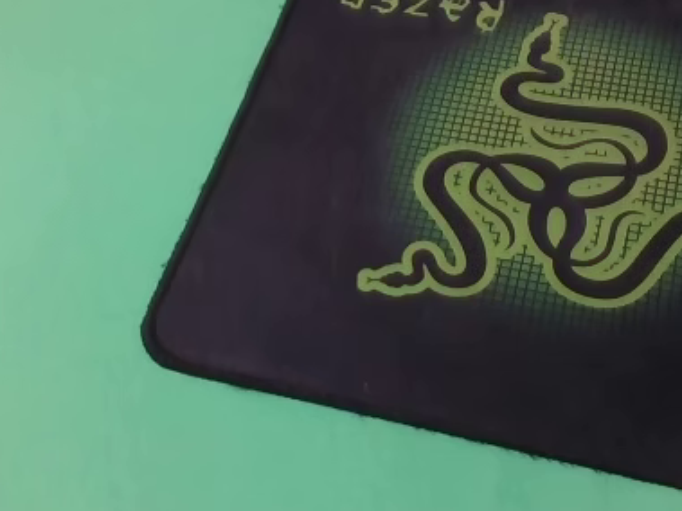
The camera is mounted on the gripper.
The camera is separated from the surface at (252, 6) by 48.2 cm.
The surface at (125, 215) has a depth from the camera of 43.1 cm.
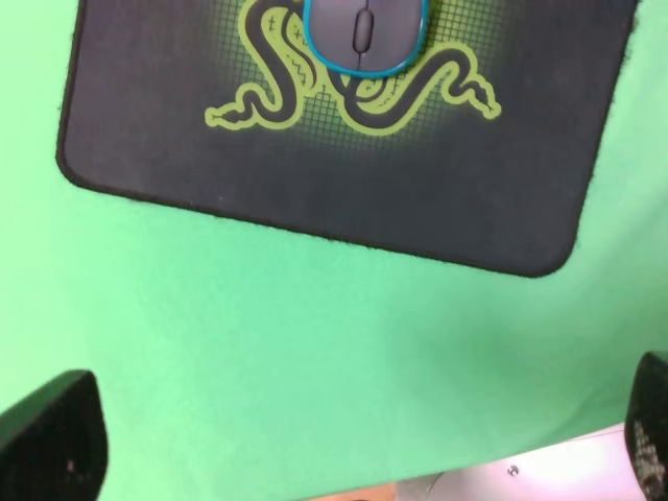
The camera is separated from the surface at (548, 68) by 32.9 cm.
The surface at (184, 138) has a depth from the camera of 33.2 cm.
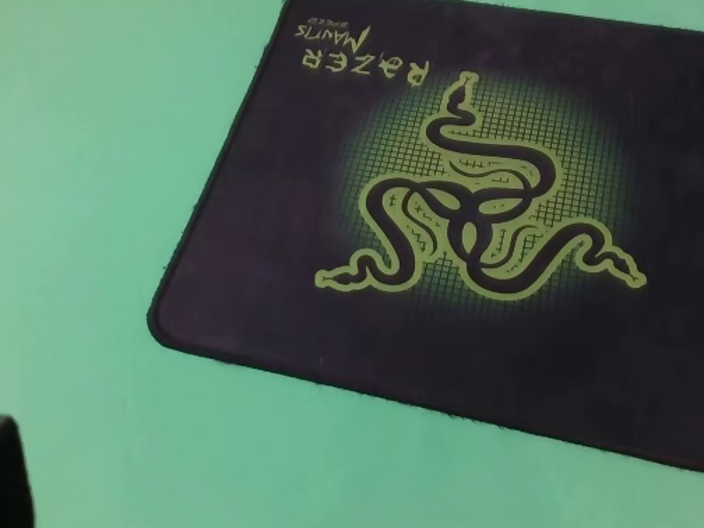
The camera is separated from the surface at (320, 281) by 40.3 cm.
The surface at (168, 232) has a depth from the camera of 42.4 cm.
